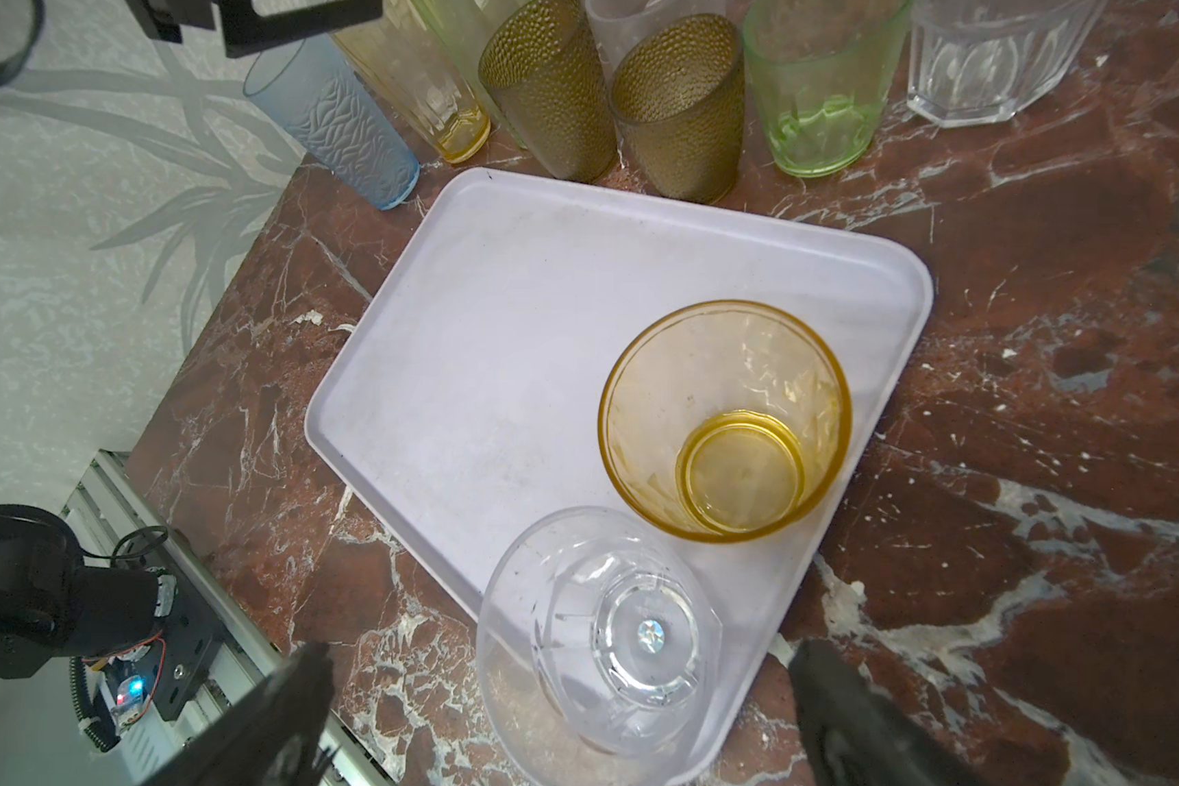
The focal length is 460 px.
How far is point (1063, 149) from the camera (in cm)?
22.7
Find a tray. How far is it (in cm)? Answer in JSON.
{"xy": [539, 268], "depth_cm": 35.5}
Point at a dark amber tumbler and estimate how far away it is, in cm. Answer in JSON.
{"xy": [662, 123], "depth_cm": 24.6}
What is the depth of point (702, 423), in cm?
24.8
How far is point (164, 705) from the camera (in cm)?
35.9
